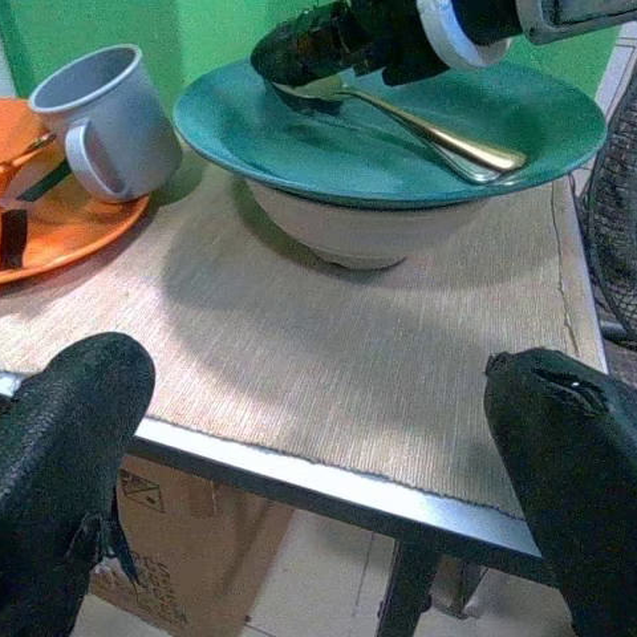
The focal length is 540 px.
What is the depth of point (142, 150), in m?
0.332
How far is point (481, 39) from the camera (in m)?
0.218
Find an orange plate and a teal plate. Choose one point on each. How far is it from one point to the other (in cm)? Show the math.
Orange plate: pixel (69, 226), depth ≈ 34.1 cm
Teal plate: pixel (352, 158), depth ≈ 29.8 cm
Gap across the image ≈ 17.6 cm
Depth gap = 34.1 - 29.8 = 4.3 cm
Distance = √(gap across the image² + depth gap²) = √(17.6² + 4.3²) = 18.1 cm
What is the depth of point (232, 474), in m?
0.210
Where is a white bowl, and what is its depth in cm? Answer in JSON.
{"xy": [352, 238], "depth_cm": 25.2}
